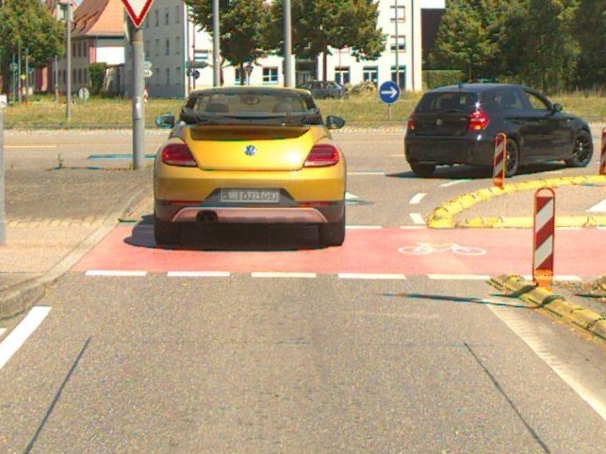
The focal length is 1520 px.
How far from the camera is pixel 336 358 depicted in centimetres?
861

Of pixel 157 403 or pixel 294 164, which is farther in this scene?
pixel 294 164

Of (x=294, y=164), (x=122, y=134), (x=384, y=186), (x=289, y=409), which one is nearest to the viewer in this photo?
(x=289, y=409)

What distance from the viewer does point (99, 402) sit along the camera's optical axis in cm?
733

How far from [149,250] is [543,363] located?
19.8ft

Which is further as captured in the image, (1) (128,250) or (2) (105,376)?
(1) (128,250)

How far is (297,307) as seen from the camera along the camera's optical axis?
10424 mm

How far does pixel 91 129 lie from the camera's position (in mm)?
40627

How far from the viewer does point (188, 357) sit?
8543 millimetres

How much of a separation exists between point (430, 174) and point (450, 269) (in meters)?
12.2

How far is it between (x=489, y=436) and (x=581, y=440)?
0.40 m

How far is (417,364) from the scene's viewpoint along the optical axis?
8.46 meters

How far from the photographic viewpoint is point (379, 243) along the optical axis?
14.5 m

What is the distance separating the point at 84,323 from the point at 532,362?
2.92 metres

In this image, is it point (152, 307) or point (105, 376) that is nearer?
point (105, 376)

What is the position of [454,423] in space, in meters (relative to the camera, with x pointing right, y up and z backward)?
(0.69, -0.85, -7.05)

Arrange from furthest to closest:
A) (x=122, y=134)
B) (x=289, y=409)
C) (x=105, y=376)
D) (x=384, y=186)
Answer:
(x=122, y=134)
(x=384, y=186)
(x=105, y=376)
(x=289, y=409)

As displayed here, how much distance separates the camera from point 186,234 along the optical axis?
1424cm

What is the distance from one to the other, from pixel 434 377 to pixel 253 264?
4.94 metres

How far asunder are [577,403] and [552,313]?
117 inches

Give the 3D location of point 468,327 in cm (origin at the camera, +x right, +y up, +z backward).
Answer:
(107, -61, -991)

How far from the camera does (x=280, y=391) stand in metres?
7.62

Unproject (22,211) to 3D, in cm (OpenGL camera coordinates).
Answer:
(-318, 17, -1730)
